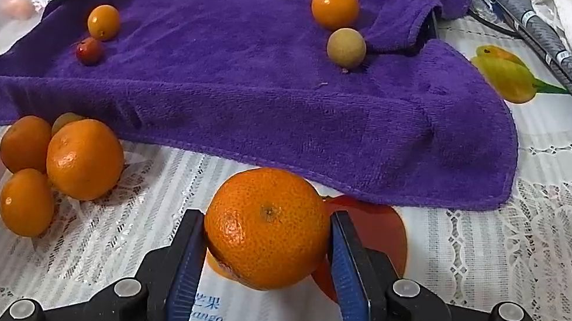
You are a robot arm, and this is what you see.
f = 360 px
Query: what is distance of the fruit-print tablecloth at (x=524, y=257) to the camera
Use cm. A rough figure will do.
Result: 12 cm.
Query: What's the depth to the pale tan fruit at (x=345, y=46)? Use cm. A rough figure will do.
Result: Depth: 20 cm.
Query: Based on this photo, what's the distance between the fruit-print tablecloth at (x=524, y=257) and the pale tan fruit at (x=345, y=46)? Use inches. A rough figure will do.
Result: Best guess: 6 in.
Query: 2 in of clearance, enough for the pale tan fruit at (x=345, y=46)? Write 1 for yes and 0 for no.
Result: 1
